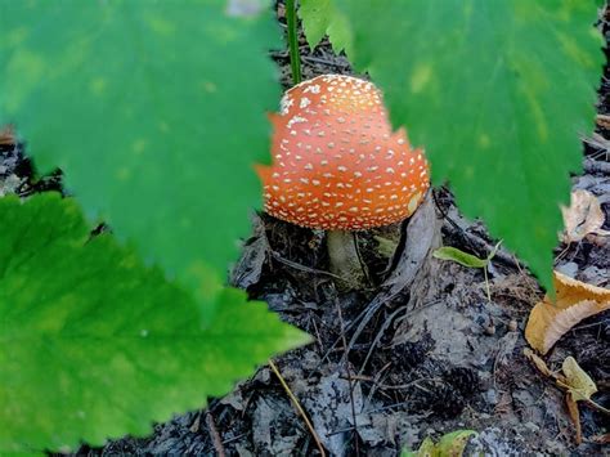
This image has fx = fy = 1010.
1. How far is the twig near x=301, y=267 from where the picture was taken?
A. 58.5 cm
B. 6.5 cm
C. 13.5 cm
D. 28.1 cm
A
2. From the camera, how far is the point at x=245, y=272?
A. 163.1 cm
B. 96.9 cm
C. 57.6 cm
C
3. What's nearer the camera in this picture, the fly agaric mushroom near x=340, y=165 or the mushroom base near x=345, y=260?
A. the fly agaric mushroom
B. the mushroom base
A
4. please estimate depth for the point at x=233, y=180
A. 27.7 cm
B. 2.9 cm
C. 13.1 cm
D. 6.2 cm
A
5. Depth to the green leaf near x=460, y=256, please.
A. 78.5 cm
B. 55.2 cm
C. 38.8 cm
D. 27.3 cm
B
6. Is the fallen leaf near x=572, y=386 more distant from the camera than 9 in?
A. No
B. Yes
B
